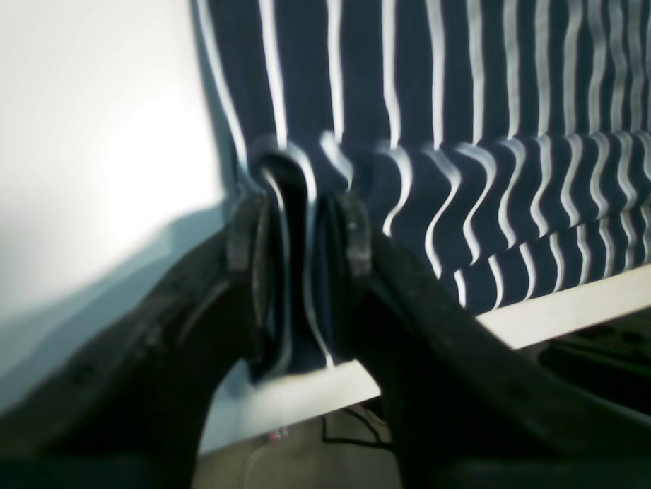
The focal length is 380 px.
From the camera's viewpoint, the farther of the point at <471, 13> and the large flat white table near <20, 130> is the point at <471, 13>.
The depth of the point at <555, 32> is 19cm.
The camera is separated from the point at <124, 298> by 12cm.
From where the picture was taken, the point at <304, 40> is about 13cm away.
From where the picture was taken, the point at <83, 361> is about 6cm away.
Along the camera's viewing axis, the point at <95, 243> is 11cm out.
Between the point at <304, 40> and the large flat white table near <20, 130>, the distance is 9cm.
